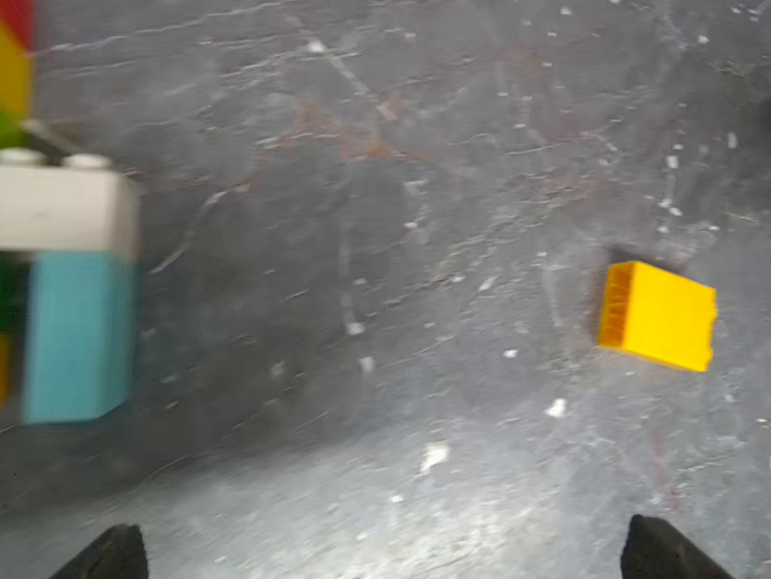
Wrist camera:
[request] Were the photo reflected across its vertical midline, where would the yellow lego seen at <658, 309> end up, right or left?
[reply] left
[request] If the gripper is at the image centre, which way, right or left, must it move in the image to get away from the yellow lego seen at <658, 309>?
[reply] left
